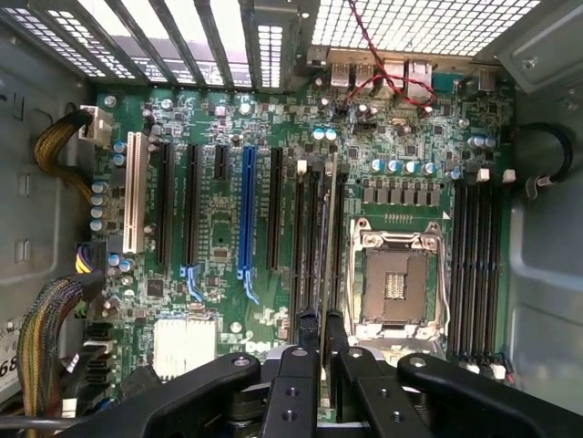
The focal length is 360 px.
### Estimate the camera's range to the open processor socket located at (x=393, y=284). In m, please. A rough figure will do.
Close to 0.28 metres.

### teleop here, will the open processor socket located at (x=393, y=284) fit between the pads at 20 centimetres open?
yes

